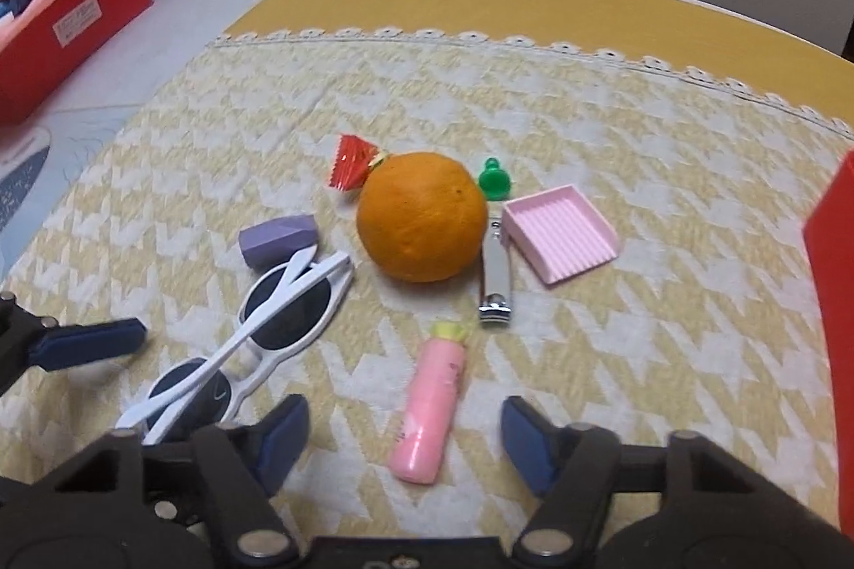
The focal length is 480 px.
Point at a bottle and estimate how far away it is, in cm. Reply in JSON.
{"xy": [415, 460], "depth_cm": 15.6}
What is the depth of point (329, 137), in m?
0.28
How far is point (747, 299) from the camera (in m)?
0.19
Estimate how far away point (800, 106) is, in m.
0.26
